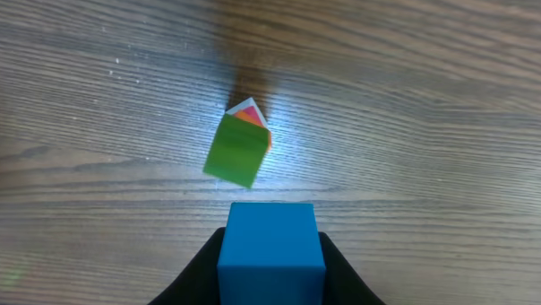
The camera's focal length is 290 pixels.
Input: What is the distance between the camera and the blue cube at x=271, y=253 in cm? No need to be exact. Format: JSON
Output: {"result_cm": 8}
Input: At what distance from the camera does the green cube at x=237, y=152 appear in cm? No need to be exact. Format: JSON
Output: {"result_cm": 17}
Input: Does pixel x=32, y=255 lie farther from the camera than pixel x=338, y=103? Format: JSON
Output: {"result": true}
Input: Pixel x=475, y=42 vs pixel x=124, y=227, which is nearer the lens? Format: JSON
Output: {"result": "pixel x=475, y=42"}
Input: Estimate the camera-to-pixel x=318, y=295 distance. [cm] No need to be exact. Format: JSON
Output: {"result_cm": 6}
